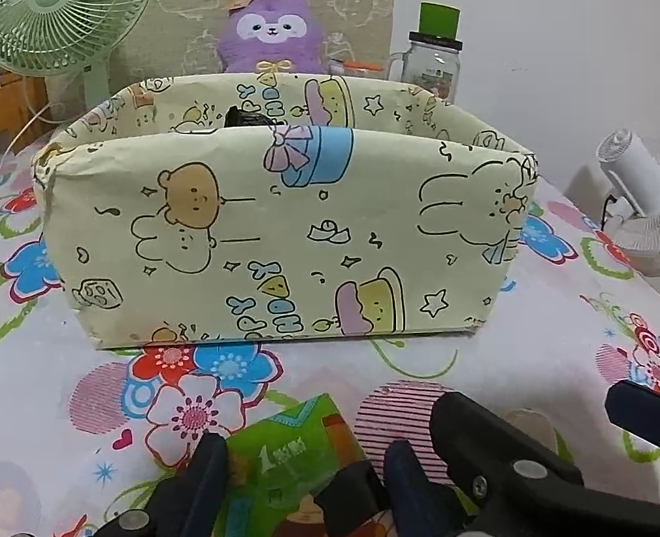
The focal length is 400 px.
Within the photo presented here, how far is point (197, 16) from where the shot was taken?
50.5 centimetres

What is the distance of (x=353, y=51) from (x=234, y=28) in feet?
0.645

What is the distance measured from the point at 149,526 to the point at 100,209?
10.2cm

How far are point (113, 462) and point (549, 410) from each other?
0.633ft

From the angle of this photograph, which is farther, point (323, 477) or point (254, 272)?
point (254, 272)

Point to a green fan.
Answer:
[63,3]

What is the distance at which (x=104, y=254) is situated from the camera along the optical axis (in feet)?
0.428

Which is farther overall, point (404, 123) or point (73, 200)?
point (404, 123)

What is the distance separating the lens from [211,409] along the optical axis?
149mm

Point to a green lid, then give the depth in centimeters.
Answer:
(439,21), 44.1 centimeters

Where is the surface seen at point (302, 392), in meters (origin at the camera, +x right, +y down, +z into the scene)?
(-0.011, 0.051, 0.161)

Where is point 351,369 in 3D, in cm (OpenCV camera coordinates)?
(1.0, 4.4, 17.3)

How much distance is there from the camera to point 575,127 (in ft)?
2.224

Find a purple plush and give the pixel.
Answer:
(269, 36)

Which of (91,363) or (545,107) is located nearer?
(91,363)

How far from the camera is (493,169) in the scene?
0.462 feet

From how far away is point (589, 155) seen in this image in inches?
28.17

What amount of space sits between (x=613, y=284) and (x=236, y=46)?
0.496 meters

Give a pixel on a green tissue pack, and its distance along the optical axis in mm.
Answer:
(318, 533), 91 mm

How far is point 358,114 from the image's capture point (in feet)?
0.863

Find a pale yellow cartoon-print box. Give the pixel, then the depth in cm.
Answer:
(285, 239), 14.4 cm

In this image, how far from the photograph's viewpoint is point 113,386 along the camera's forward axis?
0.496 feet
